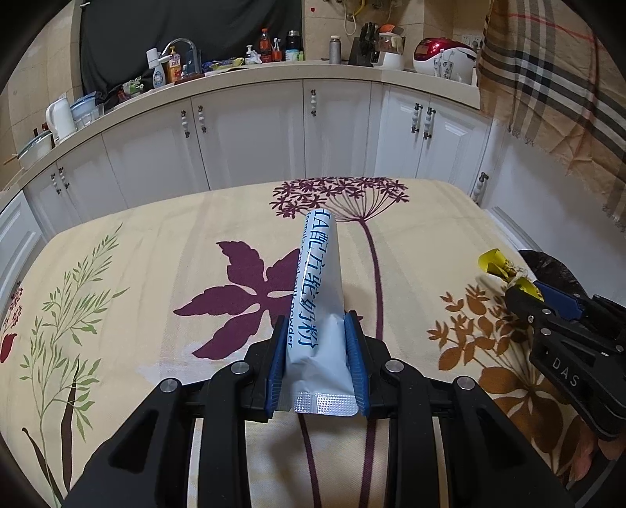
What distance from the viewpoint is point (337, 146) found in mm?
979

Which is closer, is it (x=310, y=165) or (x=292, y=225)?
(x=292, y=225)

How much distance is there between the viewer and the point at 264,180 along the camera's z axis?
100.7 centimetres

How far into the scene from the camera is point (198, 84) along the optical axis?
609 millimetres

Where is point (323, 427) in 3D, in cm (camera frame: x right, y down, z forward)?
(0.4, 9.1, 10.9)

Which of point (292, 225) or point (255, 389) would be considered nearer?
point (255, 389)

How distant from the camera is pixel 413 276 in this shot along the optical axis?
18.4cm

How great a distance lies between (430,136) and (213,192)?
71.9 cm

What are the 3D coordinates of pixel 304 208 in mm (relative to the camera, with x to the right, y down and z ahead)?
(-13, -57, 249)

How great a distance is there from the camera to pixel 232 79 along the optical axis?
0.640 meters

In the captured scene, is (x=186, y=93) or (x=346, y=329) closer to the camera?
(x=346, y=329)

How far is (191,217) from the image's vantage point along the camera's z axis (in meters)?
0.248

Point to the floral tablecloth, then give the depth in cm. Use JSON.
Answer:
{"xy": [156, 273], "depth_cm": 18.7}

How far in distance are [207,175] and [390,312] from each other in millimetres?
988

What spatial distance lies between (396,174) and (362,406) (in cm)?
102.1

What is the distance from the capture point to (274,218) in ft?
0.785

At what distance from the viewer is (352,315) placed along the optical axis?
4.41 inches

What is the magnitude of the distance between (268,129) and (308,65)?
30.9 centimetres
